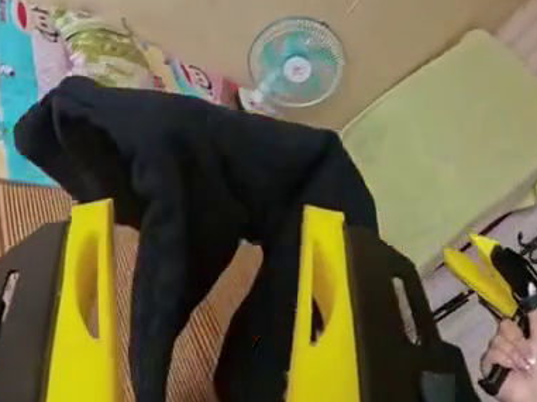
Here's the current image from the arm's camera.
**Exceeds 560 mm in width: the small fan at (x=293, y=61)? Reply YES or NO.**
NO.

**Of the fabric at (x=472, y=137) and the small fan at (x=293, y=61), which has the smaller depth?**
small fan

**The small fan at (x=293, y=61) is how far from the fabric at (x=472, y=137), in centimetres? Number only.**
112.9

